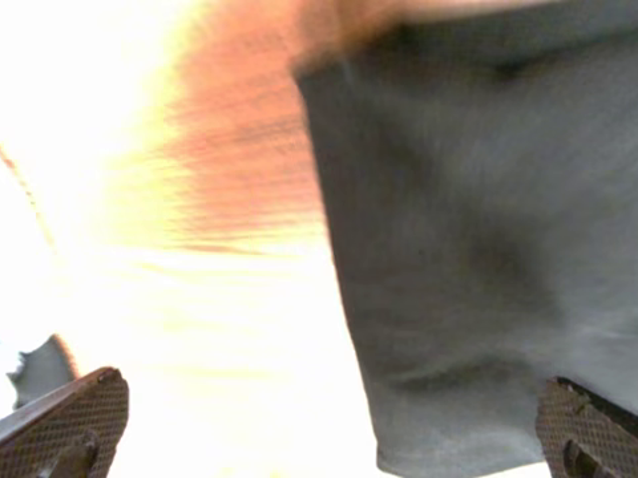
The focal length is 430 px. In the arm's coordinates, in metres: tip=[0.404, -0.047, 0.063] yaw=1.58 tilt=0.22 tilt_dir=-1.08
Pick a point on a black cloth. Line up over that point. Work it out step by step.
Black cloth: pixel (536, 133)
Where the gripper would land: (372, 228)
Gap right in the picture: about 0.048 m
Gap up in the picture: about 0.039 m
Picture right, in the arm's axes = (cos(yaw), sin(yaw)) = (cos(1.58), sin(1.58)) = (-0.009, 1.000)
Picture up, in the arm's axes = (-sin(yaw), cos(yaw)) = (-1.000, -0.009)
Move = gap right * picture right + gap up * picture up = 0.048 * (-0.009, 1.000) + 0.039 * (-1.000, -0.009) = (-0.039, 0.048) m
Target = tip + move = (0.404, -0.047) + (-0.039, 0.048) = (0.365, 0.001) m
Length of the move = sqrt((-0.039)^2 + 0.048^2) = 0.062 m
Lined up before moving (within 0.02 m)? 0.062 >= 0.02, so no
